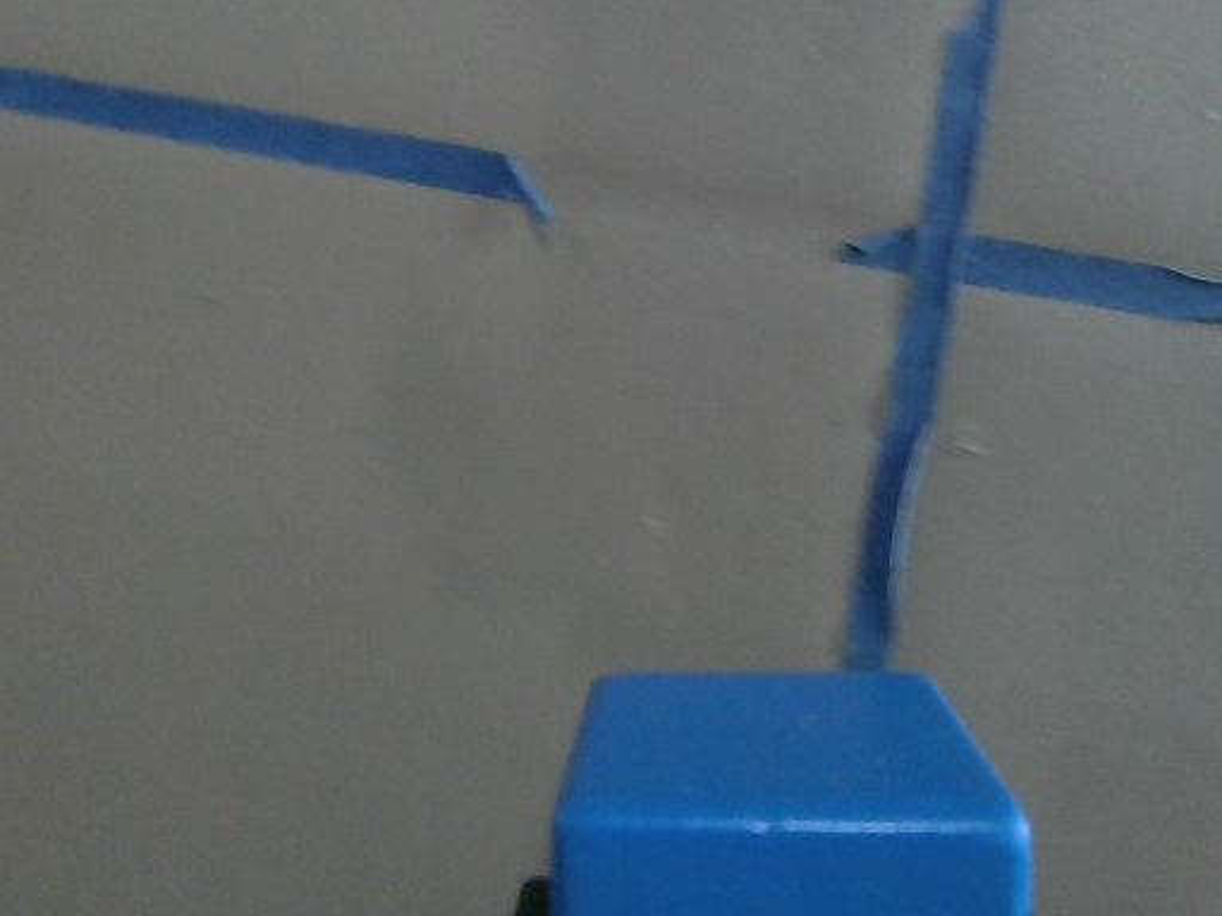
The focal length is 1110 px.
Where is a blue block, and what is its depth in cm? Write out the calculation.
Pixel: (725, 795)
Edge pixels: (563, 794), (1007, 794)
Apparent size = 1007 - 563 = 444 px
Physical size ≈ 4.4 cm
Depth = focal length × physical size / apparent size = 1110 × 4.4 / 444 = 11.0 cm
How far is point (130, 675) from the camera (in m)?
0.24
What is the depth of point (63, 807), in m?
0.24
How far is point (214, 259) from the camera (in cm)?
24.6
